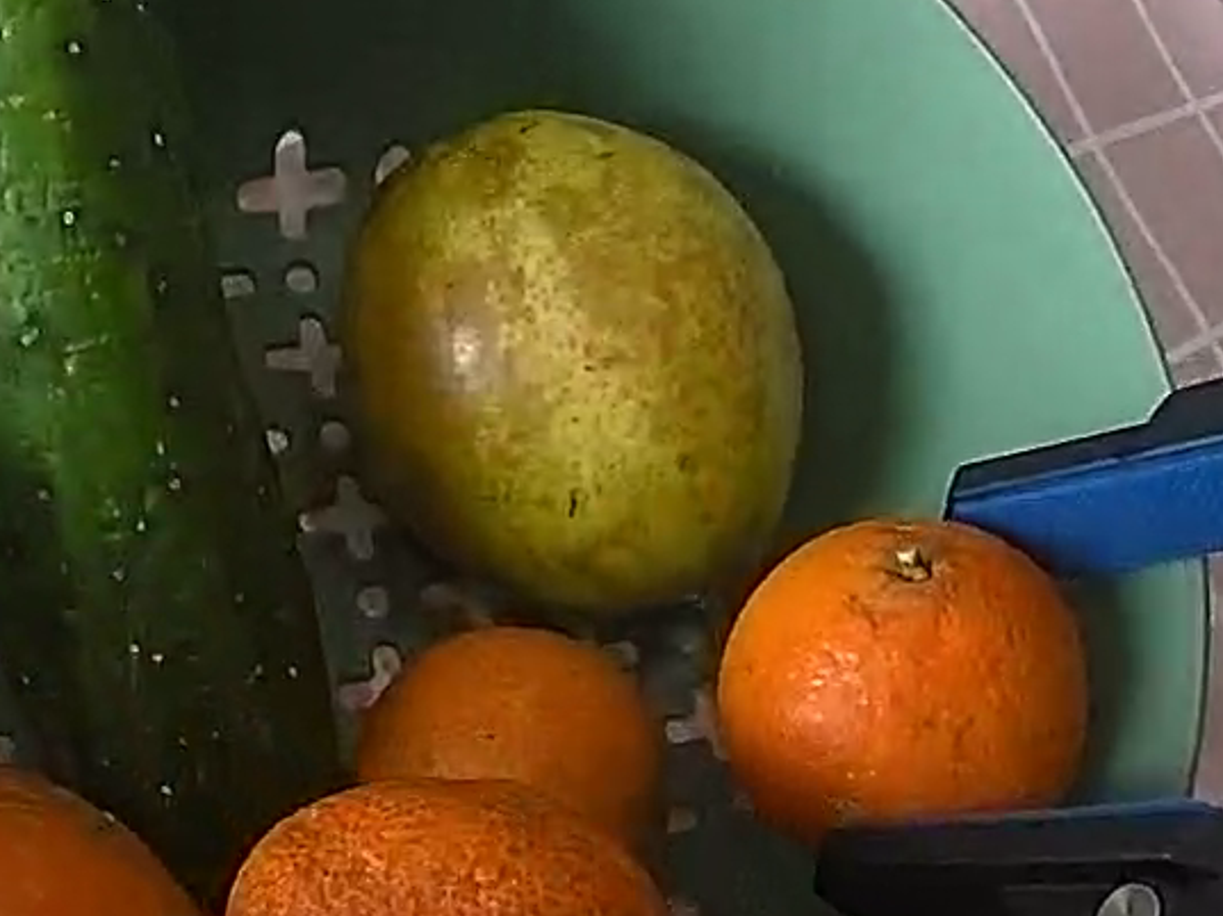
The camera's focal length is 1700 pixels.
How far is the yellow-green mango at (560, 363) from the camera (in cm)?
21.9
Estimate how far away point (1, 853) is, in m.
0.167
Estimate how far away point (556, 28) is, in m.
0.237
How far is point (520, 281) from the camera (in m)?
0.203
